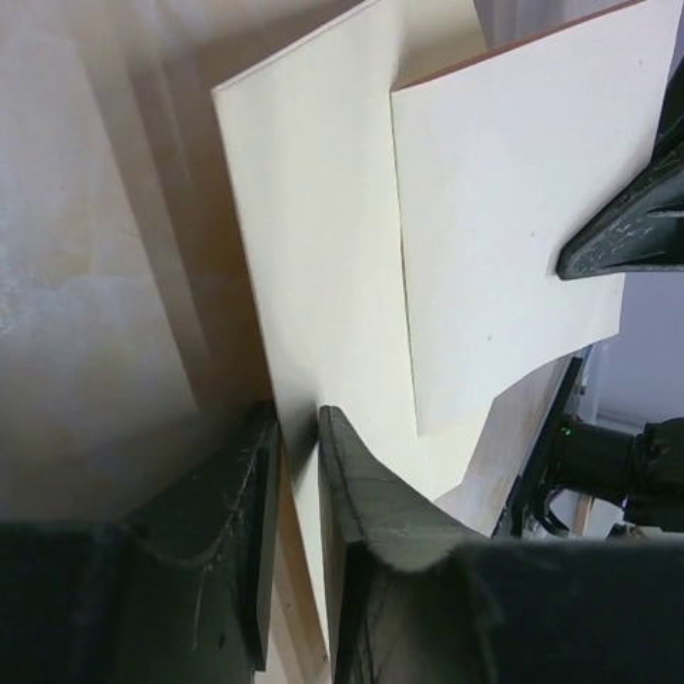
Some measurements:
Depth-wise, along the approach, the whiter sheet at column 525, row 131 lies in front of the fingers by 9.3 centimeters.
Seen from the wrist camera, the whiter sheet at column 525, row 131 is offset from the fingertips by 7.2 centimeters to the right.
